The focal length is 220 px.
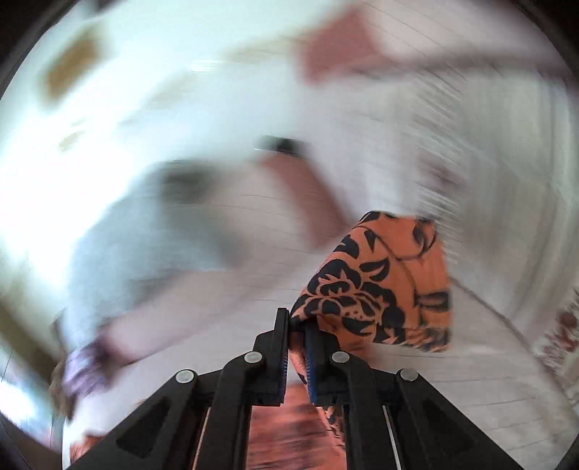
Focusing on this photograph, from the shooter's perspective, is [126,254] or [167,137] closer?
[126,254]

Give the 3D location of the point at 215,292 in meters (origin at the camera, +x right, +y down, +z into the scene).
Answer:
(-0.173, 0.090, 0.492)

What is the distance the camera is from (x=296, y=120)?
58.8cm

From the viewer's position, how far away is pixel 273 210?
0.480m

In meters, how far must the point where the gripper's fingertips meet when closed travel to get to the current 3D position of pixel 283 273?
0.373

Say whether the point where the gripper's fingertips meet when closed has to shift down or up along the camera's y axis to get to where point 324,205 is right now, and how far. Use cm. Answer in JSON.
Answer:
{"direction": "up", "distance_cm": 14.4}

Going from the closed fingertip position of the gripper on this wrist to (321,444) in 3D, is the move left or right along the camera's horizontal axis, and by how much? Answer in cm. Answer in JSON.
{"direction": "right", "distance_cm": 3.5}

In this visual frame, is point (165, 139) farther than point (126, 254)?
Yes

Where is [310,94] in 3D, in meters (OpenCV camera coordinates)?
(0.055, -0.427, 0.493)

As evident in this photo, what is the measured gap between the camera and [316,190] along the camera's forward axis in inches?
19.64

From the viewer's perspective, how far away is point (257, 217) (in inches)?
18.73

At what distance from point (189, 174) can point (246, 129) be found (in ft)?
0.739

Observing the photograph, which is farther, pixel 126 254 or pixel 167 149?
pixel 167 149

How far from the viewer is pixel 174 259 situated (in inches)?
15.83

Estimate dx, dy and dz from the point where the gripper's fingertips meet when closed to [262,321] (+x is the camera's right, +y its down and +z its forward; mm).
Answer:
(-55, 96, 288)

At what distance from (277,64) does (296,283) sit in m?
0.639

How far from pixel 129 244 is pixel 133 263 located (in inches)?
1.77

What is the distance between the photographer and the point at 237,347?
0.392 m

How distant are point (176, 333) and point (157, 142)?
550 mm

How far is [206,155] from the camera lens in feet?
1.973

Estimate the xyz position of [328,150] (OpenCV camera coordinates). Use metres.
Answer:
(0.089, -0.241, 0.486)

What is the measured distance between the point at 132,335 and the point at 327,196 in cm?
63.9

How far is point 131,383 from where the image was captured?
1.402ft

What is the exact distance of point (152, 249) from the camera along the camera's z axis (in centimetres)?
38.3

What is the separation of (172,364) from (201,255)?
278 mm
